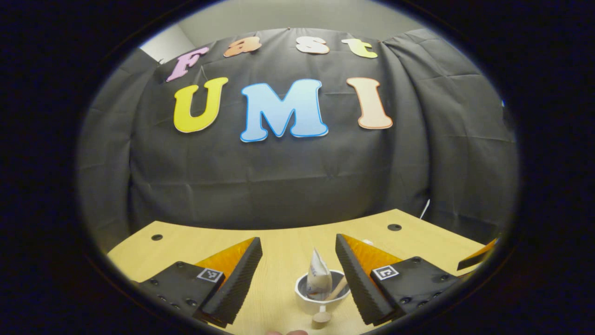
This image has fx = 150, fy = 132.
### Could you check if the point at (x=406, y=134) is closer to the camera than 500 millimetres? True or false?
false

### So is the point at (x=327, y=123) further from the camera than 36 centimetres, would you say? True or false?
true

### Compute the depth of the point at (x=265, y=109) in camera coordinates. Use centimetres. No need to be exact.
68

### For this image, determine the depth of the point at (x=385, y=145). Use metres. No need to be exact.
0.71

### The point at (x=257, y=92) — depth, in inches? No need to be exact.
26

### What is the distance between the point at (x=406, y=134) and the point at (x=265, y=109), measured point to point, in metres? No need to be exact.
0.84

